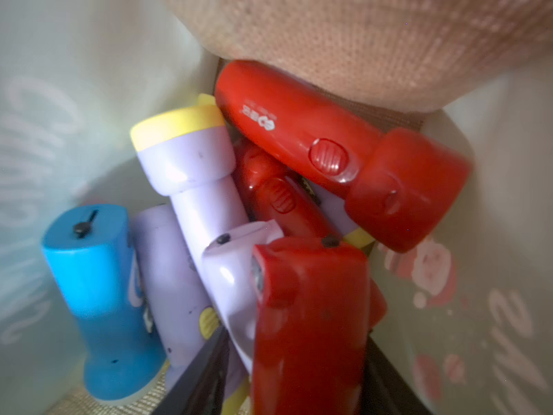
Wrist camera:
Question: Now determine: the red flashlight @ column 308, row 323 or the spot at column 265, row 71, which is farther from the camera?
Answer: The spot at column 265, row 71.

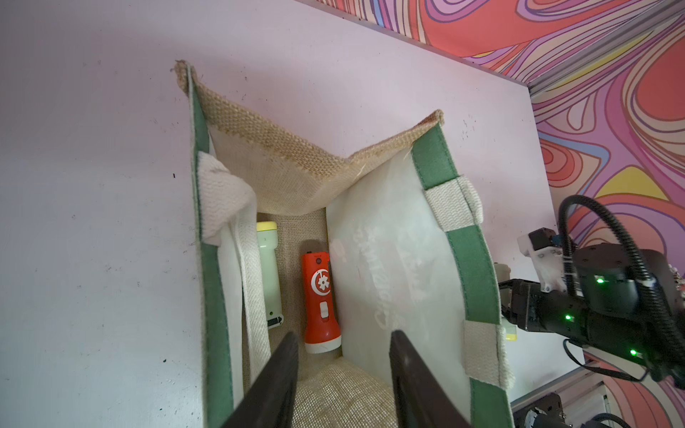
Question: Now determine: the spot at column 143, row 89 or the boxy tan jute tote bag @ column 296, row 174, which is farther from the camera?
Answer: The spot at column 143, row 89.

